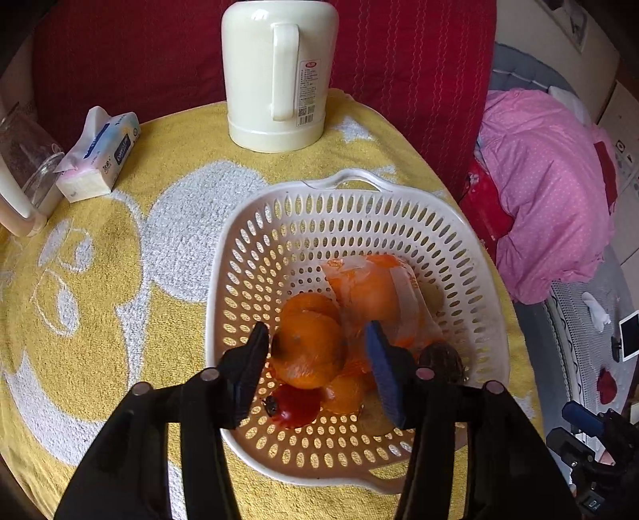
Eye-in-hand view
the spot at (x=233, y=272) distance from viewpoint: 12.7 centimeters.
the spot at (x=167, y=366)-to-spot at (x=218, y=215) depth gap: 6.1 centimeters.
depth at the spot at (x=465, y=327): 14.5 centimeters.
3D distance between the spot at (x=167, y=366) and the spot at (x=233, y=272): 10.1 centimeters.
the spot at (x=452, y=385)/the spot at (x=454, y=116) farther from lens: The spot at (x=454, y=116).
